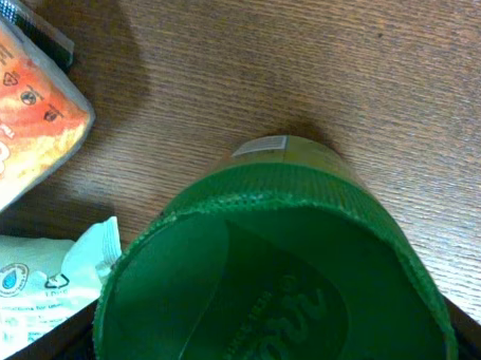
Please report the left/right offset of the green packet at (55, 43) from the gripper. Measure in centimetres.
7.8 centimetres left
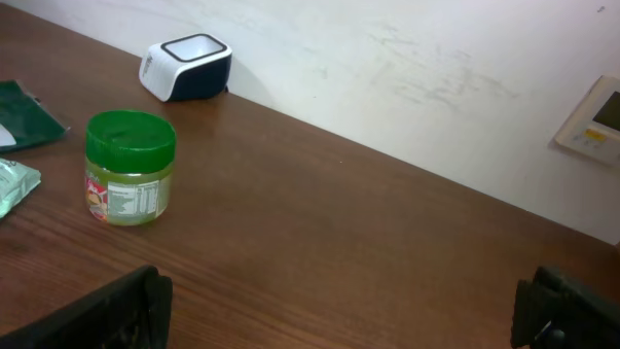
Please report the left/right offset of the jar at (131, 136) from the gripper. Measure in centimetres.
15.8 centimetres left
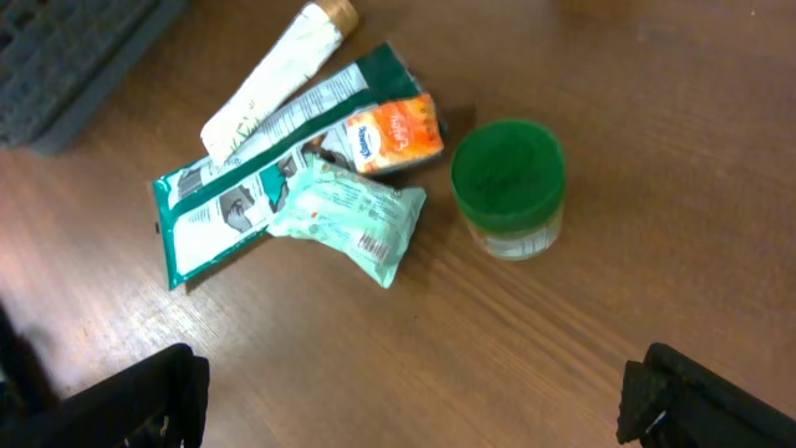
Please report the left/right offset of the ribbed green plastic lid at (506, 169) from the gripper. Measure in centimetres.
6.5 centimetres right
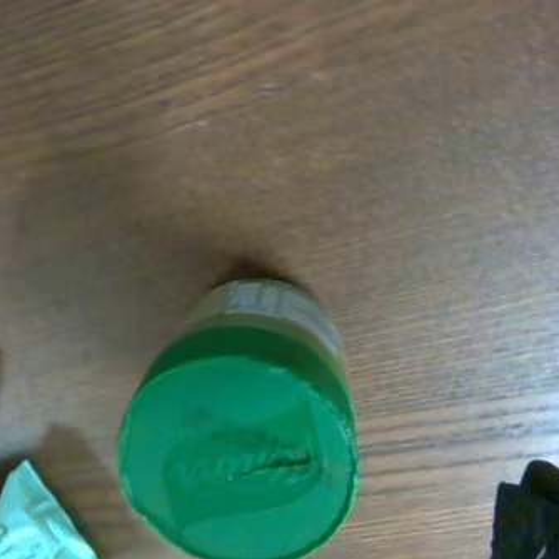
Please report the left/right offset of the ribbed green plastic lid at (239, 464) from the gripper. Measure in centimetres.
0.8 centimetres right
